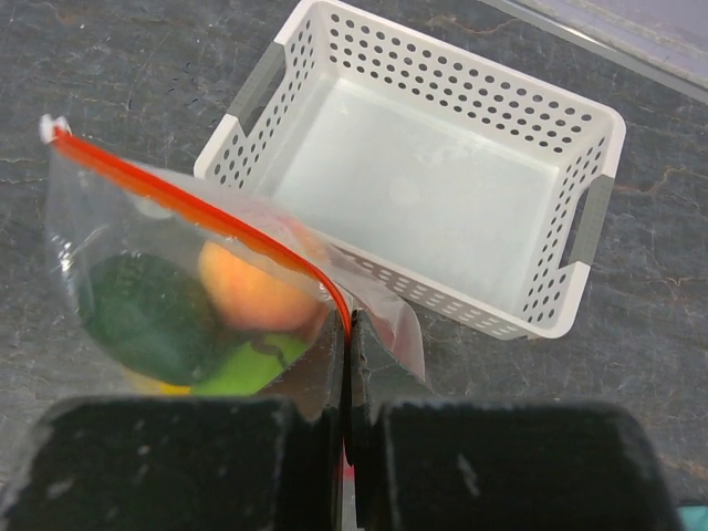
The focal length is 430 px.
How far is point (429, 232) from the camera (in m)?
0.401
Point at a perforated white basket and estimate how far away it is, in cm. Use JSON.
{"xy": [444, 165], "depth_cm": 42.2}
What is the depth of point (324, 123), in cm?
42.9
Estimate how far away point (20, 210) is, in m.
0.387
